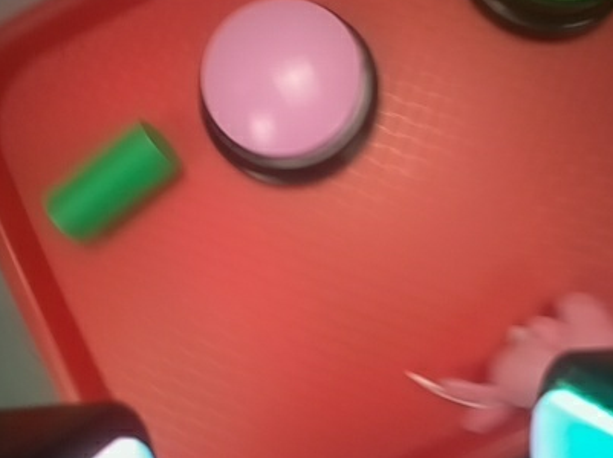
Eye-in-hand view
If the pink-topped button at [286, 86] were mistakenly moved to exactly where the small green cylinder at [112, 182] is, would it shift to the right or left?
left

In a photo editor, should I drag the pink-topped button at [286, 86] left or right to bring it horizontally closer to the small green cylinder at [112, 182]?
left

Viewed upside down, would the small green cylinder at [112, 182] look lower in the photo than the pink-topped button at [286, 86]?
no

